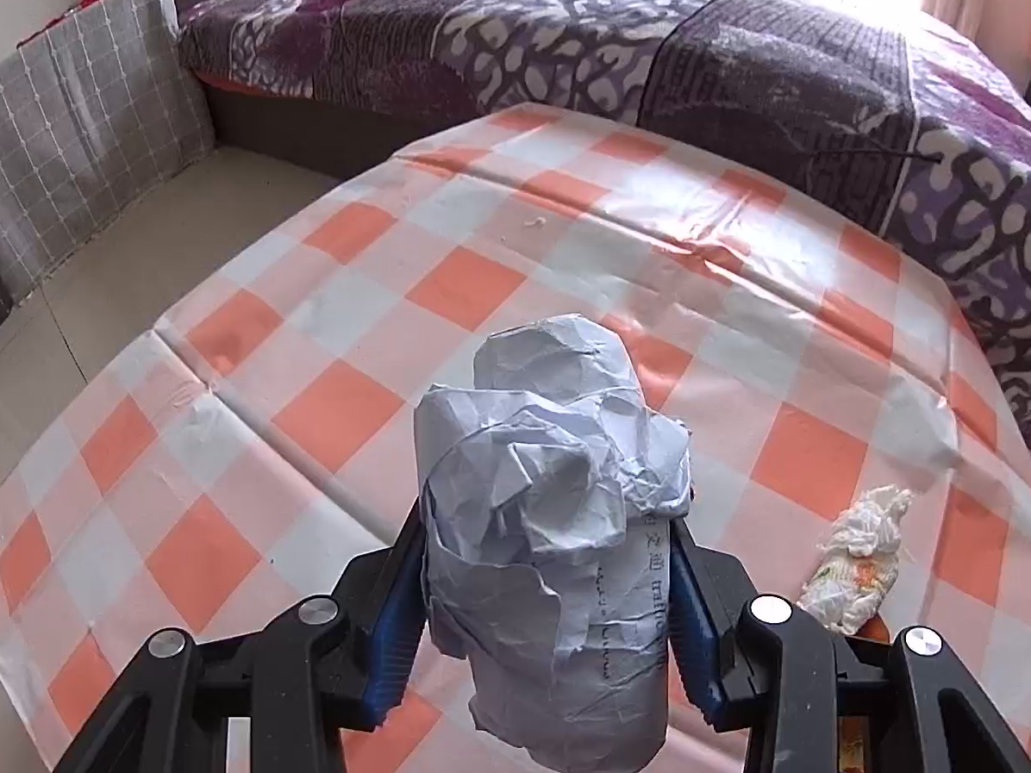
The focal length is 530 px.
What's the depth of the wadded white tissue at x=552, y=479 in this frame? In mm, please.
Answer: 80 mm.
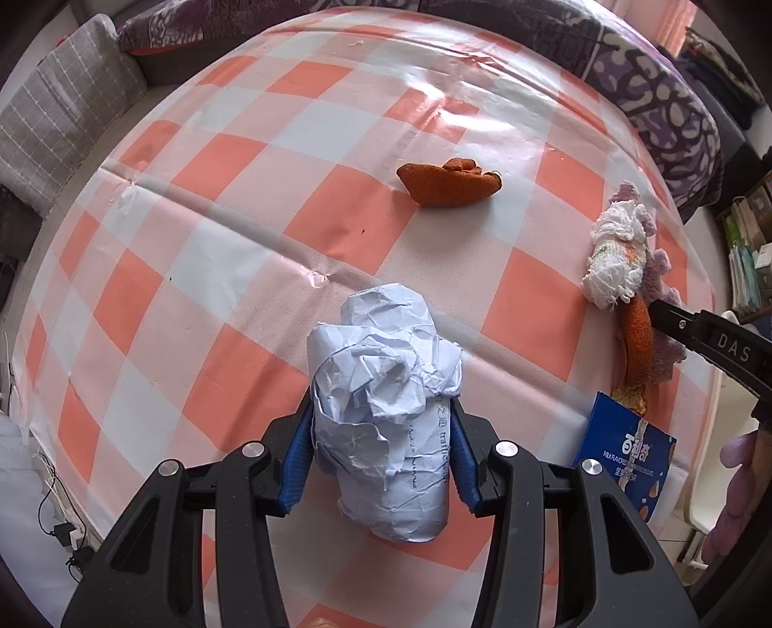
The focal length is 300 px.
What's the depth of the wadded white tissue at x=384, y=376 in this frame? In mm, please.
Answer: 80 mm.
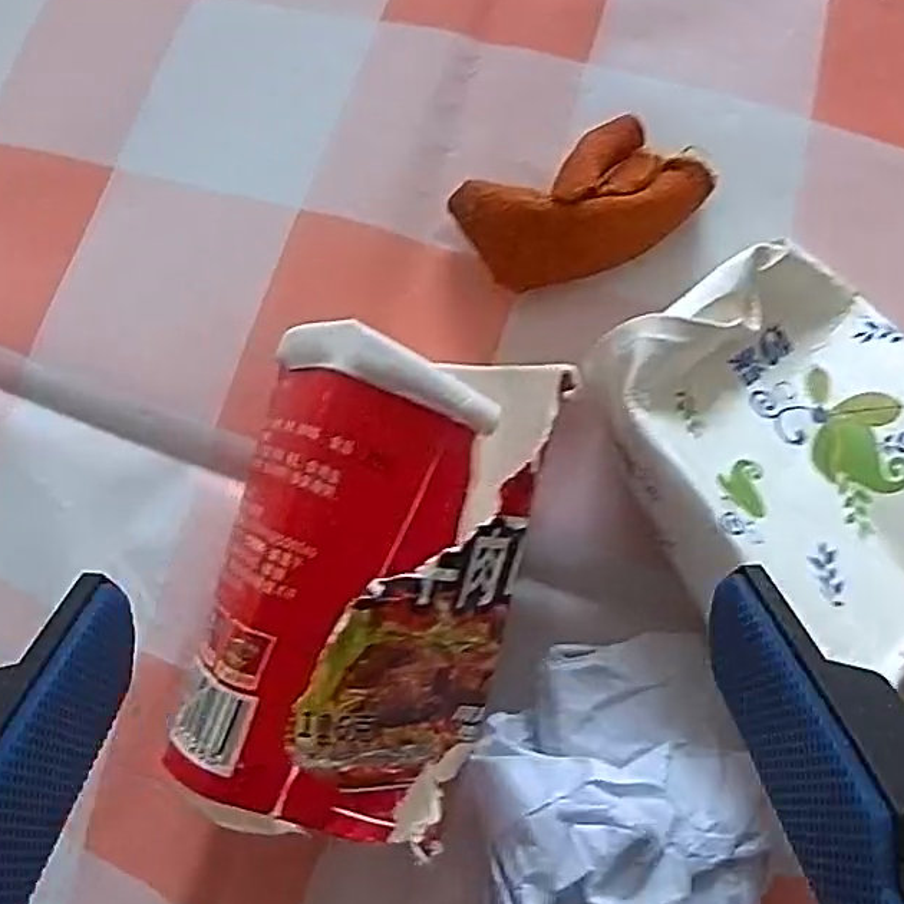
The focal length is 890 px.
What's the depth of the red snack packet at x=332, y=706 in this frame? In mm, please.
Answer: 133 mm.
